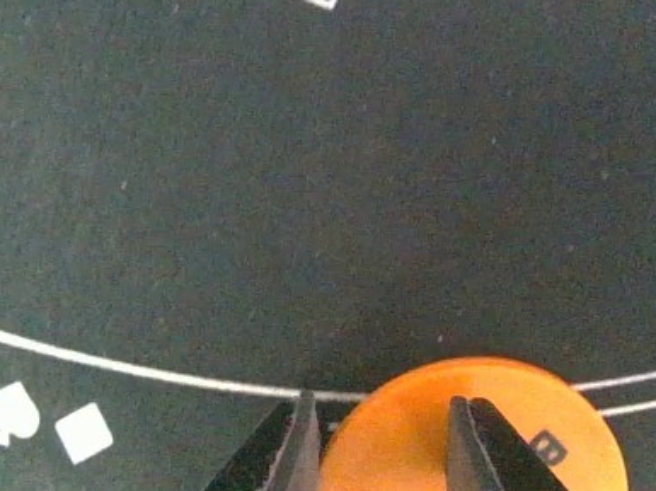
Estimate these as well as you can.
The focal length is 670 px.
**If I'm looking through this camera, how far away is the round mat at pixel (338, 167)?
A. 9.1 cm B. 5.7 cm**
A

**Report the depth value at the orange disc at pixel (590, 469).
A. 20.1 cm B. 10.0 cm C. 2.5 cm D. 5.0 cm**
B

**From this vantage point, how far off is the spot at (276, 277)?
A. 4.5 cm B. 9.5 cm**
B

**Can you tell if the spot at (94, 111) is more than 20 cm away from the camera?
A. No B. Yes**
A

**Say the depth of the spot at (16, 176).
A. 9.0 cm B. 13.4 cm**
A

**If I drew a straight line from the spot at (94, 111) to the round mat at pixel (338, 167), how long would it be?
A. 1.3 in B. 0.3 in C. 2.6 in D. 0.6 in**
A

